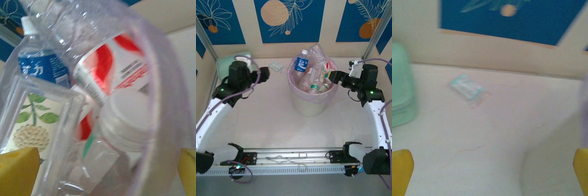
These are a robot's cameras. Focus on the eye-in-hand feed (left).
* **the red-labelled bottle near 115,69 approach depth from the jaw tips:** 52mm
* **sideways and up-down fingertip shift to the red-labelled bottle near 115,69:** right 5mm, up 36mm
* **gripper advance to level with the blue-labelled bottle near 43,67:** 127mm
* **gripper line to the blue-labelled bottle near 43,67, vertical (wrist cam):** up 16mm
